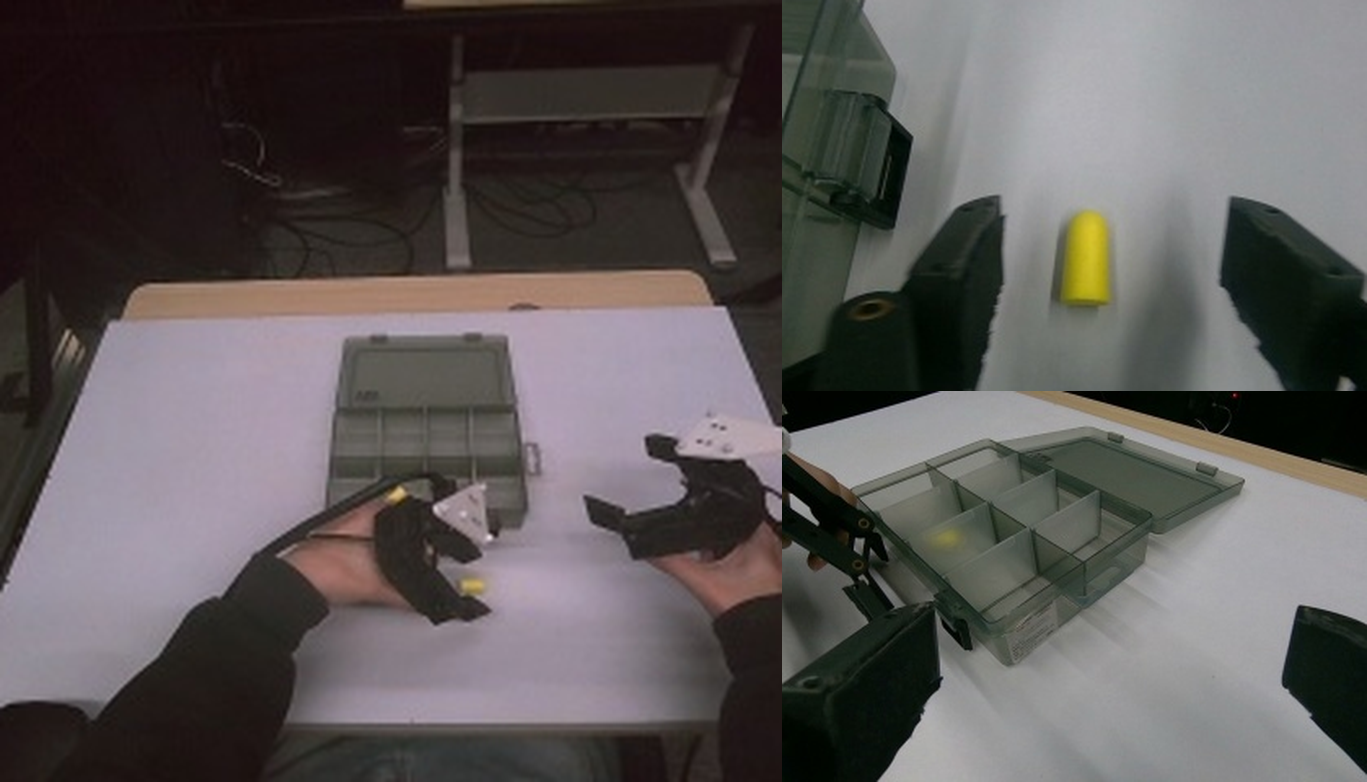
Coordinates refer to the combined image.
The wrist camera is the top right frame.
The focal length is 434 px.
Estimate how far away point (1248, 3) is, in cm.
14.6
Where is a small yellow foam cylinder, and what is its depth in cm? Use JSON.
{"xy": [1084, 257], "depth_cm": 10.8}
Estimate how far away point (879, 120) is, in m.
0.10
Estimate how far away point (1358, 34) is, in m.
0.14
